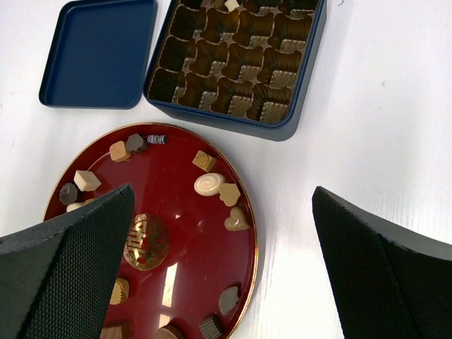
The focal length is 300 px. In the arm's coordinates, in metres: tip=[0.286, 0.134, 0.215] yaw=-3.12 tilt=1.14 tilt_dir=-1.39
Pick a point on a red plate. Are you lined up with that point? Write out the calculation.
Red plate: at (210, 259)
Going straight down, the gripper lands at: (281, 213)
Error right in the picture ≈ -0.084 m
Error up in the picture ≈ -0.052 m
Picture right, in the arm's axes = (cos(yaw), sin(yaw)) = (cos(-3.12), sin(-3.12)) = (-1.000, -0.022)
Picture up, in the arm's axes = (-sin(yaw), cos(yaw)) = (0.022, -1.000)
Move = error right × picture right + error up × picture up = -0.084 × (-1.000, -0.022) + (-0.052) × (0.022, -1.000) = (0.083, 0.054) m
New position = tip + move = (0.286, 0.134) + (0.083, 0.054) = (0.369, 0.188) m
Length of the move = √(0.083² + 0.054²) = 0.099 m
Lined up (within 0.02 m)? 0.099 ≥ 0.02, so no
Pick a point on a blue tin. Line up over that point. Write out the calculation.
Blue tin: at (230, 69)
Going straight down, the gripper lands at: (281, 213)
Error right in the picture ≈ -0.052 m
Error up in the picture ≈ 0.175 m
Picture right, in the arm's axes = (cos(yaw), sin(yaw)) = (cos(-3.12), sin(-3.12)) = (-1.000, -0.022)
Picture up, in the arm's axes = (-sin(yaw), cos(yaw)) = (0.022, -1.000)
Move = error right × picture right + error up × picture up = -0.052 × (-1.000, -0.022) + 0.175 × (0.022, -1.000) = (0.056, -0.174) m
New position = tip + move = (0.286, 0.134) + (0.056, -0.174) = (0.342, -0.040) m
Length of the move = √(0.056² + (-0.174)²) = 0.183 m
Lined up already (within 0.02 m)? 0.183 ≥ 0.02, so no
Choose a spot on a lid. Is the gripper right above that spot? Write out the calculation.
Lid: at (101, 42)
Going straight down, the gripper lands at: (281, 213)
Error right in the picture ≈ -0.275 m
Error up in the picture ≈ 0.270 m
Picture right, in the arm's axes = (cos(yaw), sin(yaw)) = (cos(-3.12), sin(-3.12)) = (-1.000, -0.022)
Picture up, in the arm's axes = (-sin(yaw), cos(yaw)) = (0.022, -1.000)
Move = error right × picture right + error up × picture up = -0.275 × (-1.000, -0.022) + 0.270 × (0.022, -1.000) = (0.281, -0.264) m
New position = tip + move = (0.286, 0.134) + (0.281, -0.264) = (0.567, -0.130) m
Length of the move = √(0.281² + (-0.264)²) = 0.386 m
Lined up (within 0.02 m)? 0.386 ≥ 0.02, so no
